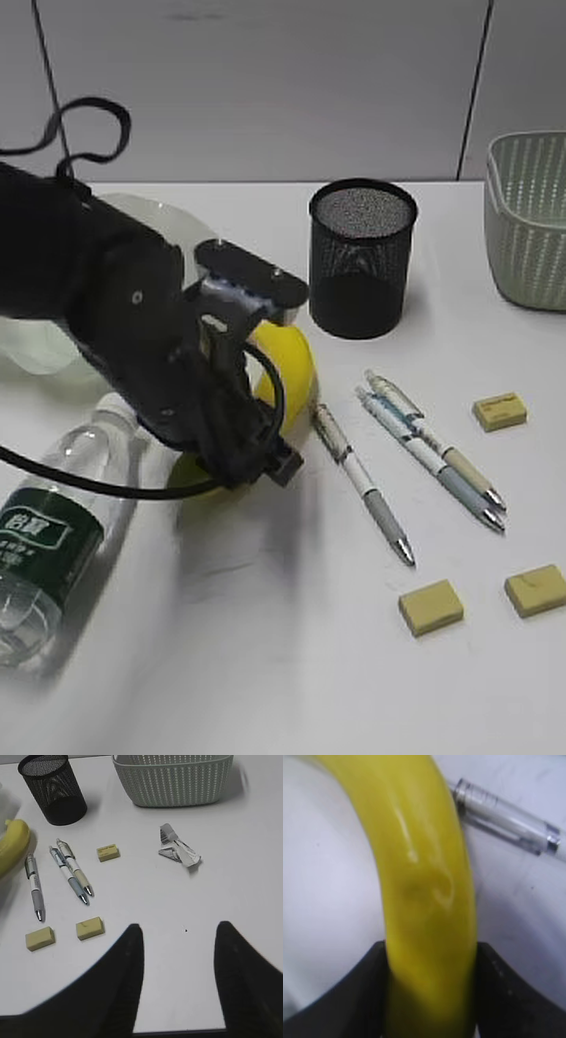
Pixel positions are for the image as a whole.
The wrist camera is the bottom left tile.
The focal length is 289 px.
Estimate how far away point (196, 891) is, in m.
0.405
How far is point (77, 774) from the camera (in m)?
0.606
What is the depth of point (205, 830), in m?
0.477
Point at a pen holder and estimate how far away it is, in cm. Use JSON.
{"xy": [52, 787], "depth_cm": 46.1}
